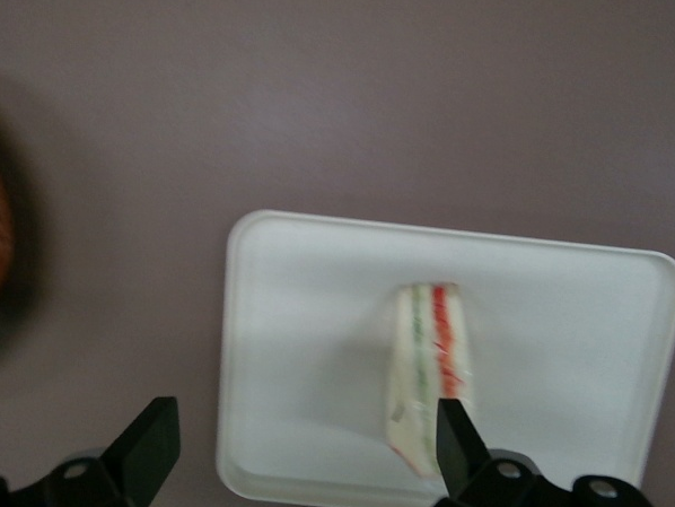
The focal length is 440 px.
Camera distance of the spot at (96, 379)? Reply in plain English.
Answer:
The depth is 39.8 centimeters.
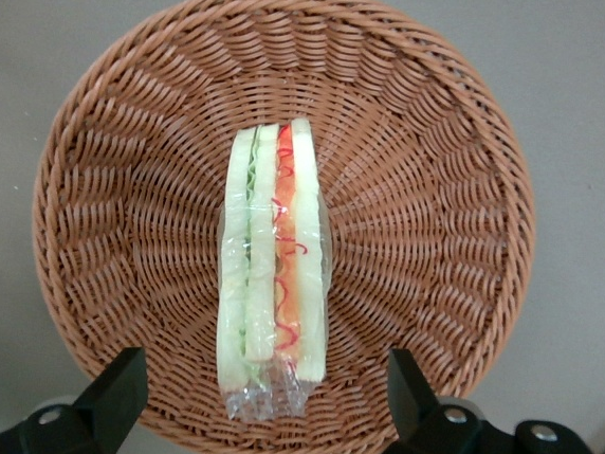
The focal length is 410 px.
Camera distance of the spot at (312, 332)? Reply in plain English.
Answer:
The depth is 18.0 centimeters.
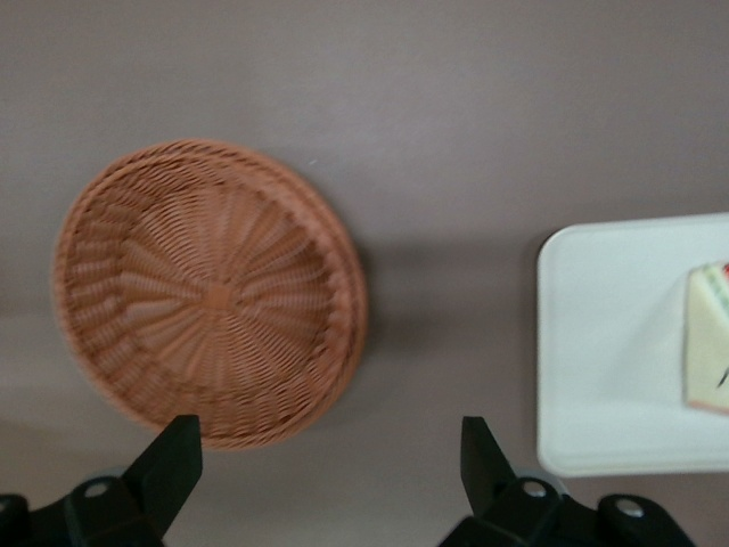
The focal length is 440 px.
Camera distance of the spot at (300, 509)? Reply in plain English.
Answer:
The depth is 50.9 centimeters.
